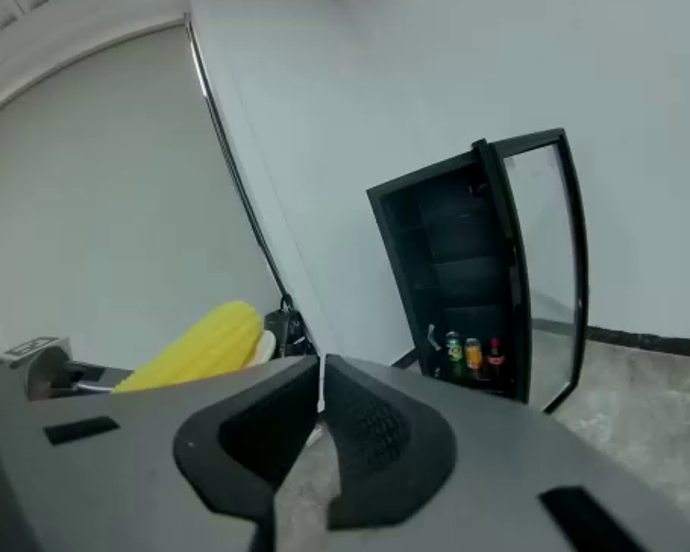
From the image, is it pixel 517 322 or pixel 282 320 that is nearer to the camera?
pixel 517 322

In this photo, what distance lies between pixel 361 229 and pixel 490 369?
34.13 inches

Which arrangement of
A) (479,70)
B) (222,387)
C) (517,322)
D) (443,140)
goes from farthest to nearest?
(443,140), (479,70), (517,322), (222,387)

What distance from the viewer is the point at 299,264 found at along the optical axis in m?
1.06

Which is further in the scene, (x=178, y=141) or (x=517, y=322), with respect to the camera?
(x=178, y=141)

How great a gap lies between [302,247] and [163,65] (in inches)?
54.86

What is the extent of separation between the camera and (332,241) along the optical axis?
1.12m

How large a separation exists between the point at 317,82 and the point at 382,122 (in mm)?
452

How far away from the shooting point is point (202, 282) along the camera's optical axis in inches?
42.06

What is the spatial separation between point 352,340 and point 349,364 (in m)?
1.16

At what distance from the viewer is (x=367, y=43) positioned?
111.3cm

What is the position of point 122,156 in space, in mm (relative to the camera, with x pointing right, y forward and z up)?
(-1160, 780, 587)

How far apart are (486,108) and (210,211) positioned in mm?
1528

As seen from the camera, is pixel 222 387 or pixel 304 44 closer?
pixel 222 387

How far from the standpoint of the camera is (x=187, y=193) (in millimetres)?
972

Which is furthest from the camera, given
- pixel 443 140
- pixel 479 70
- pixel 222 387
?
pixel 443 140

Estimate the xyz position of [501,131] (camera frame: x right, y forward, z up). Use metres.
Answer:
(0.798, 0.892, 0.694)

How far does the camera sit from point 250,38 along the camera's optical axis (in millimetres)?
813

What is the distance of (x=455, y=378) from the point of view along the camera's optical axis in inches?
37.78

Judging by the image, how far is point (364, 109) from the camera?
1.14m

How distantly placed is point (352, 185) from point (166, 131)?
1068mm

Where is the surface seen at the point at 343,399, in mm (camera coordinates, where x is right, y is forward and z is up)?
(0, 96, -54)

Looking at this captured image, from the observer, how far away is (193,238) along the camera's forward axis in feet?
3.34
